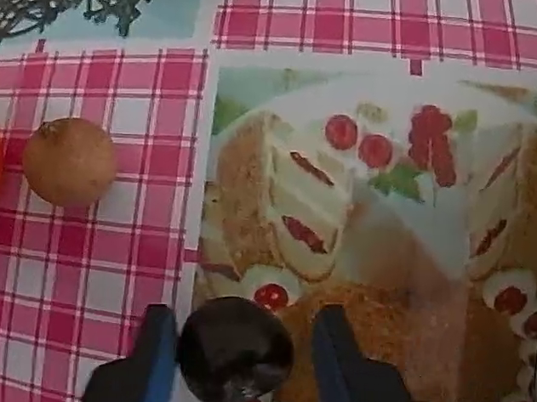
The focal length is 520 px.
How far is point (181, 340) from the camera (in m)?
0.124
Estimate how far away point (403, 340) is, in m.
0.130
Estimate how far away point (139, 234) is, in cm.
14.9
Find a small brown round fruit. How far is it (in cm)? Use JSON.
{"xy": [69, 156], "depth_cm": 13.3}
